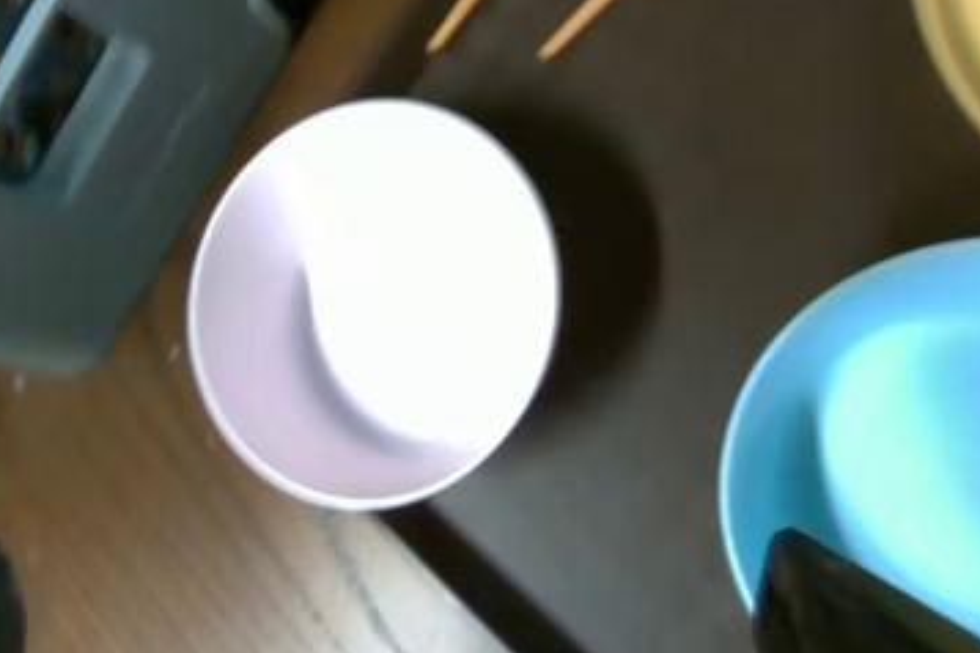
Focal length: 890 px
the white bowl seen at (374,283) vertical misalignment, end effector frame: down 2 in
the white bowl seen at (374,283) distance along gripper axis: 8 in
